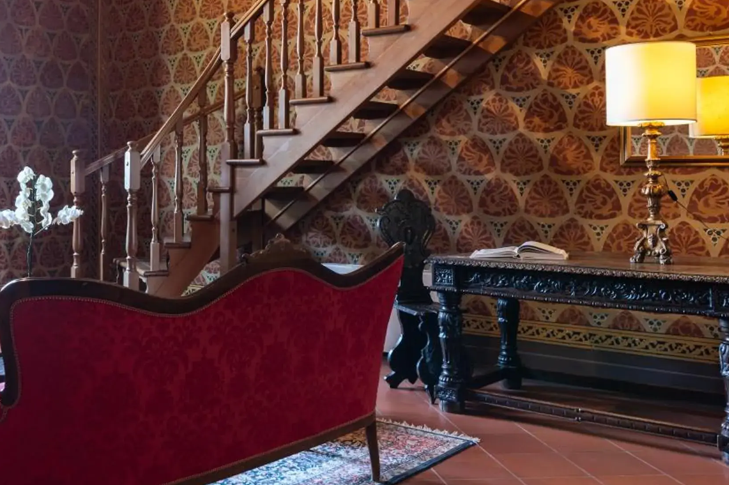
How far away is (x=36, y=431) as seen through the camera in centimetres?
231

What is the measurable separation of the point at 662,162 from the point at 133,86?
15.1 ft

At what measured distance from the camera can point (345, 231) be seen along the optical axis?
655 centimetres

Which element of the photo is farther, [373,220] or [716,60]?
[373,220]

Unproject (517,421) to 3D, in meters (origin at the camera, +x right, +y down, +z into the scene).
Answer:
(0.79, 0.94, 4.68)

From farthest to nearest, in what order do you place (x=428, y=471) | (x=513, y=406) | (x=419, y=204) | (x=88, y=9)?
(x=88, y=9) → (x=419, y=204) → (x=513, y=406) → (x=428, y=471)

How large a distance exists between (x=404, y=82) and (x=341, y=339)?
296 centimetres

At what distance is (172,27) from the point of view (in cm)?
743

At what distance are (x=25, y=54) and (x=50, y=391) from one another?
5.82 m

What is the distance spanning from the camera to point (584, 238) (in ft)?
18.2

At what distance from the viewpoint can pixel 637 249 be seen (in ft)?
14.8

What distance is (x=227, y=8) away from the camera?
7.05m

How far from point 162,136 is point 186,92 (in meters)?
1.53

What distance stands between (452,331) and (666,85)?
1.61 meters

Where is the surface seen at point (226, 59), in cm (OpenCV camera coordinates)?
(-92, -121, 566)

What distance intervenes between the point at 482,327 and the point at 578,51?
187cm

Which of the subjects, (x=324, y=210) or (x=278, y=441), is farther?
(x=324, y=210)

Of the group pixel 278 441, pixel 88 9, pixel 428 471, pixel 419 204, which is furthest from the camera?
pixel 88 9

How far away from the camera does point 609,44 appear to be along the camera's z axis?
544cm

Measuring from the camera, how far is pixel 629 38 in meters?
5.38

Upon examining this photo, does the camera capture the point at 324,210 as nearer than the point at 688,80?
No

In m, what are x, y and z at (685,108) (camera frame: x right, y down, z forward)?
(1.48, -0.62, 4.26)

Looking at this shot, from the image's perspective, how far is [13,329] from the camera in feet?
7.22
